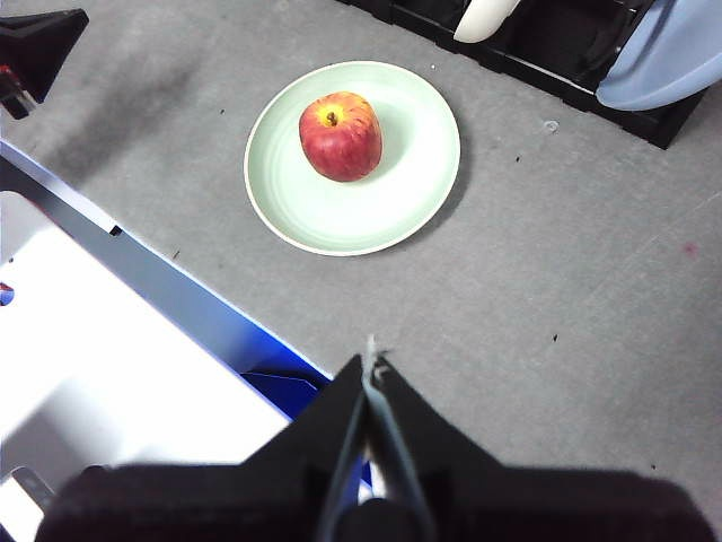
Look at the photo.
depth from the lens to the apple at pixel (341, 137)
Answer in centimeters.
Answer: 41.7 centimeters
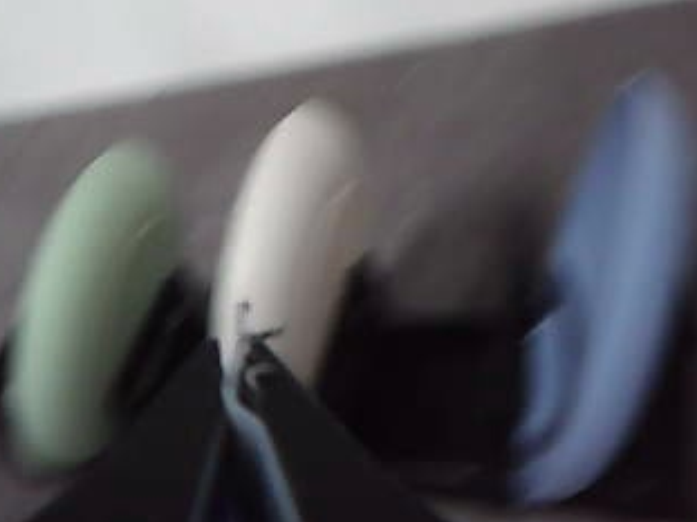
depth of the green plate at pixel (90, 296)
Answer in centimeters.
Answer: 52.8 centimeters
